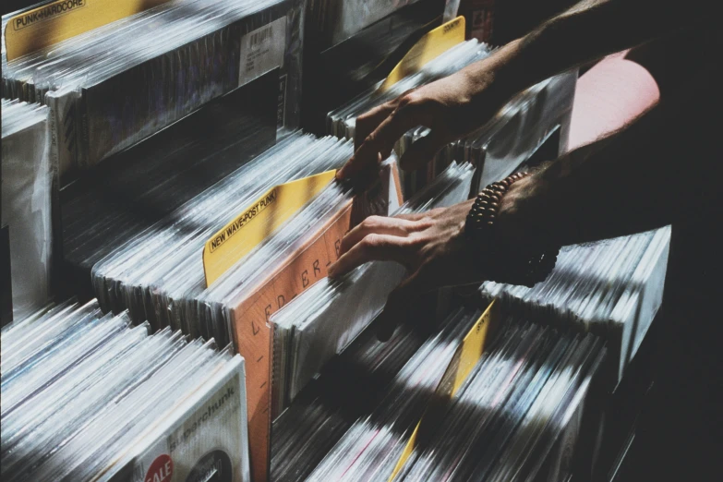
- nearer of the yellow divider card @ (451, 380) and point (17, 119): point (17, 119)
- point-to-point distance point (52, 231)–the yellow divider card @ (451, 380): 0.5 meters
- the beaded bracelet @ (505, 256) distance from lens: 1.3 meters
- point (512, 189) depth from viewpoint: 1.4 meters
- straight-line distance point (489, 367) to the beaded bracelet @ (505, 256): 0.2 meters
